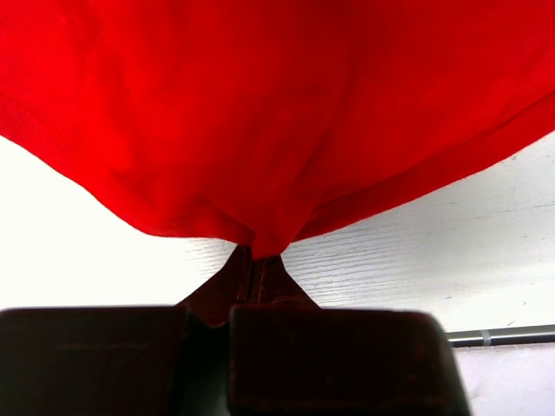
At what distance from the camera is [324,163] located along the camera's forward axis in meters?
0.116

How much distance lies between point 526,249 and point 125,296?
0.629ft

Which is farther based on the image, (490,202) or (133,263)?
(133,263)

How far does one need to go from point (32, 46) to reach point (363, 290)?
0.523ft

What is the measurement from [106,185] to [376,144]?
99 mm

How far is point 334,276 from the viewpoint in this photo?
16.1 cm

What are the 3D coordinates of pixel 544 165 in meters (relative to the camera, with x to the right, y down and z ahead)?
(0.093, -0.015, 0.115)

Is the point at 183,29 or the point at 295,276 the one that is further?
the point at 295,276

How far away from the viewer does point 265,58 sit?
9.7cm

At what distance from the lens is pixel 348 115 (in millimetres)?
107

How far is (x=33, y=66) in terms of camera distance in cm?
10.1

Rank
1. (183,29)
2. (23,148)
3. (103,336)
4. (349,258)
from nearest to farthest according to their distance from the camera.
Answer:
(103,336), (183,29), (23,148), (349,258)

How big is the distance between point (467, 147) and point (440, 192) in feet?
0.065

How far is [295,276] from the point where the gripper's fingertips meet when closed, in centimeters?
2.5

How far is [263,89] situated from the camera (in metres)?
0.103

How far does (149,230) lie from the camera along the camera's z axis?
5.50 inches

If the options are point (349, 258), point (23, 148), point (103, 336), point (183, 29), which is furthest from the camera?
point (349, 258)

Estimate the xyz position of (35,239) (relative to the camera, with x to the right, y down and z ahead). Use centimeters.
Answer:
(-10.6, 1.3, 15.1)

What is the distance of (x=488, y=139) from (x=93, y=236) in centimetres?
15.7

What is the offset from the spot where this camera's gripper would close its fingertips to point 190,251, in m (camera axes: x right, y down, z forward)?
(-0.031, 0.001, 0.003)

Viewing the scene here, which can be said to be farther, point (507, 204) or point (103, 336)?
point (507, 204)

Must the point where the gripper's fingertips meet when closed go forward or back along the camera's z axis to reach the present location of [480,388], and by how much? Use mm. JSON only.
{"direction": "forward", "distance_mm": 84}

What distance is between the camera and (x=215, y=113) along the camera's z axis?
0.109m

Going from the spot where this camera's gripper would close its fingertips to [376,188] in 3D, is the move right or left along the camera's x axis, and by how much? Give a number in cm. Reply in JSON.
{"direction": "right", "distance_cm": 4.3}

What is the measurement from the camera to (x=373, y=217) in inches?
5.27

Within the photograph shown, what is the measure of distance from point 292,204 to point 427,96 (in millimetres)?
56

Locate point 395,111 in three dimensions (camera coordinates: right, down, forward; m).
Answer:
(0.038, -0.031, 0.104)
